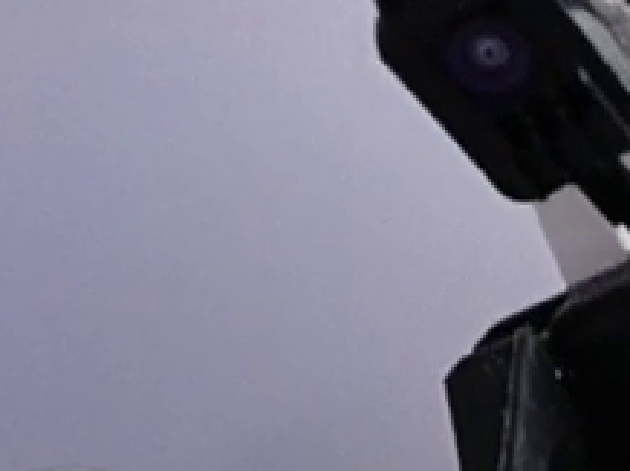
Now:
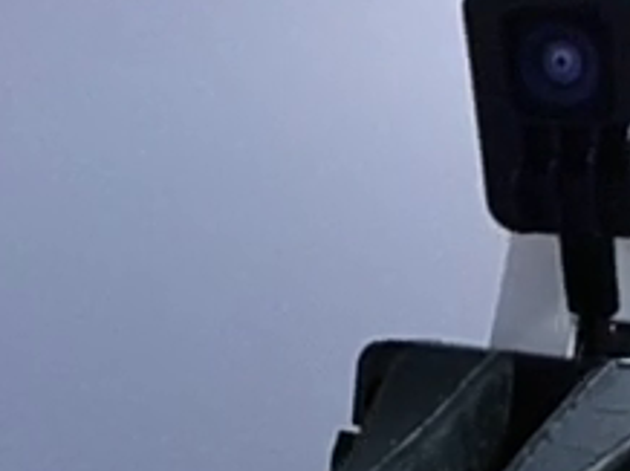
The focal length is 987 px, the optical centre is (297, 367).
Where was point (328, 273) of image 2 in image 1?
[441, 229]
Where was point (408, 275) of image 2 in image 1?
[522, 231]
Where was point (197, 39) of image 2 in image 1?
[309, 3]
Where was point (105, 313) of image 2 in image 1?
[220, 272]
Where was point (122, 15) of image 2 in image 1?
out of view
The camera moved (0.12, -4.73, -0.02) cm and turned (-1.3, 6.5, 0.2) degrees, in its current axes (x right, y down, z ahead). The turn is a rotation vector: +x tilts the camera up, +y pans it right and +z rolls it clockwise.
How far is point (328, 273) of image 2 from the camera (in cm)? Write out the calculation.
In image 1: (441, 229)
Lens distortion: small
Without the rotation = (441, 229) rotated by (1.3, -6.5, -0.2) degrees = (328, 207)
Parallax in y = 207 - 273 = -66 px
Pixels from centre = 207 - 367 = -160 px
Depth = (focal length * move down - pixels from centre * move ahead) / parallax = (987 * (-4.73) - (-160) * (-0.02)) / (-66) = (-4668.51 - 3.2) / (-66) = -4671.71 / (-66) = 70.8 cm
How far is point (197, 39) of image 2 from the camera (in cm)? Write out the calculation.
In image 1: (309, 3)
Lens distortion: too large to triangulate
Depth: about 70.3 cm
